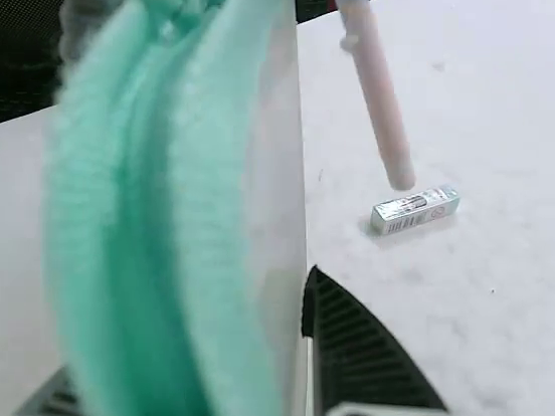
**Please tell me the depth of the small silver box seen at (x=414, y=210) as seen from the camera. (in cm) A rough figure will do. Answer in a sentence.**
The small silver box seen at (x=414, y=210) sits 31 centimetres from the camera.

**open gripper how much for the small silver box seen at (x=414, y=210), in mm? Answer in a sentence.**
The small silver box seen at (x=414, y=210) measures 21 millimetres across.

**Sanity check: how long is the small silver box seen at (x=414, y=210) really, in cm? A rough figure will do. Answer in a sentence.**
Along its longest axis, the small silver box seen at (x=414, y=210) measures 6 centimetres.

